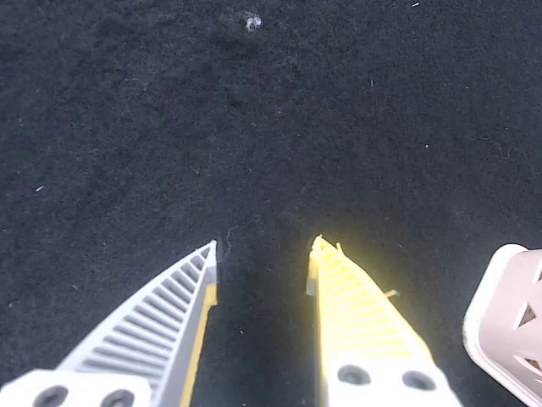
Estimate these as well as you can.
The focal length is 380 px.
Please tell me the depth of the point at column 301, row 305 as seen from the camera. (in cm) Roughly 17.5 centimetres
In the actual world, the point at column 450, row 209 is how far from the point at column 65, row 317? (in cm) Roughly 19.1 centimetres
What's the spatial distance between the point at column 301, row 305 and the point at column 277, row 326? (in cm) Roughly 1.4 centimetres
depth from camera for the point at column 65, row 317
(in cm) Roughly 14.6 centimetres
